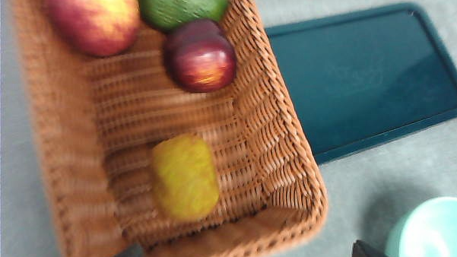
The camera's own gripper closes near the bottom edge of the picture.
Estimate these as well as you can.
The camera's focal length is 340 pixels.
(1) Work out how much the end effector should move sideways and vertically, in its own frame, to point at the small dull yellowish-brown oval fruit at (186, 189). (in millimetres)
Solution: left: 49 mm / down: 36 mm
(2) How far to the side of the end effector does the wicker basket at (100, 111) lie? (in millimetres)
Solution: left: 134 mm
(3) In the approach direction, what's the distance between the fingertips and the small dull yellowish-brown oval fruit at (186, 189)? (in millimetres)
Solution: 136 mm
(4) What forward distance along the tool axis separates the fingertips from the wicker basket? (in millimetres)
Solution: 205 mm
